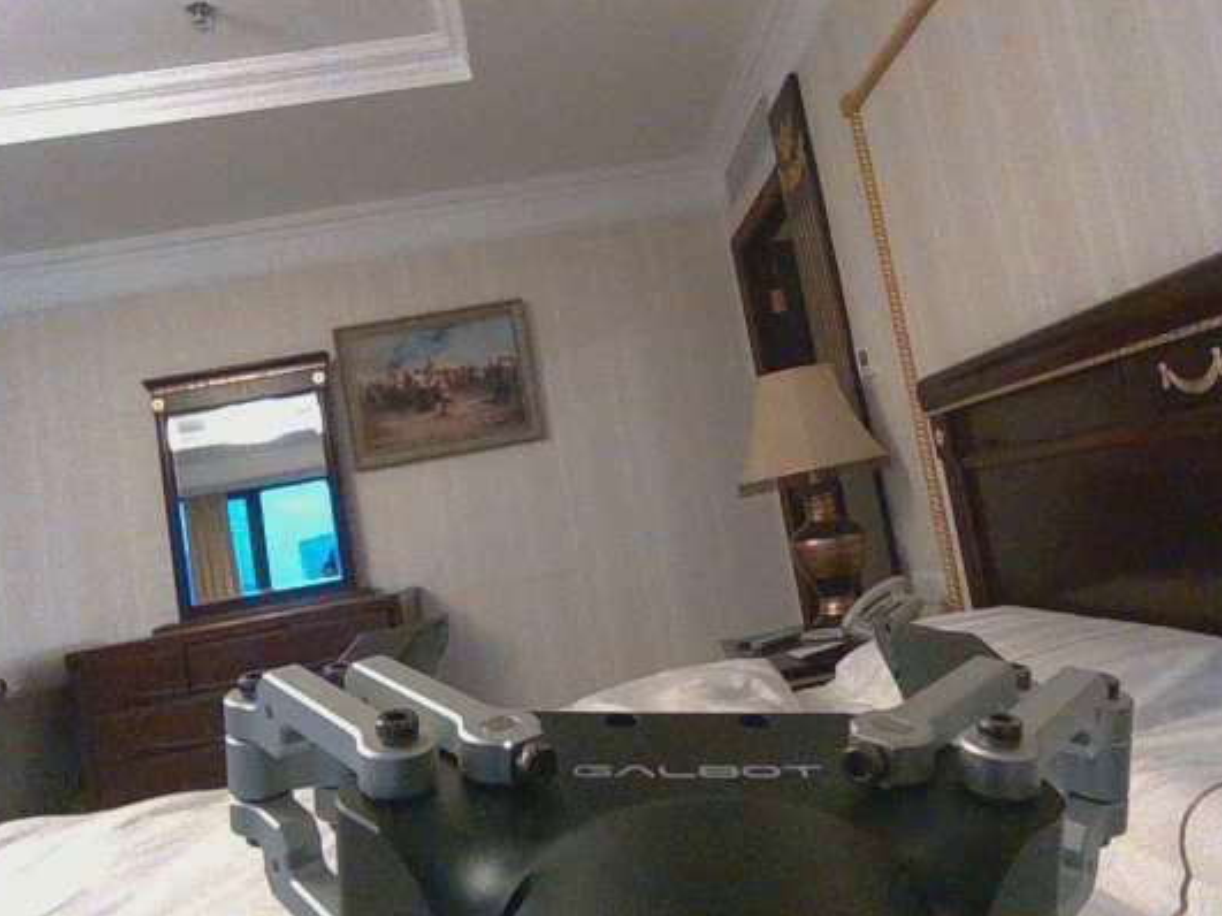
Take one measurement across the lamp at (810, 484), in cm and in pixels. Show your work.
Physical size ≈ 58.0 cm
Edges: (798, 570), (828, 365)
Apparent size = √((828 - 798)² + (570 - 365)²) = 207 px
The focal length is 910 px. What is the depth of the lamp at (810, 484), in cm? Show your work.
Distance from the camera = focal length × physical size / apparent size = 910 × 58.0 / 207 = 255.0 cm
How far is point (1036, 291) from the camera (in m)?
1.690
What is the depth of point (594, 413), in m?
3.773
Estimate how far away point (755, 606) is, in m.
3.720
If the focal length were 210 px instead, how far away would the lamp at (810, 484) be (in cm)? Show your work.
Distance from the camera = focal length × physical size / apparent size = 210 × 58.0 / 207 = 58.8 cm
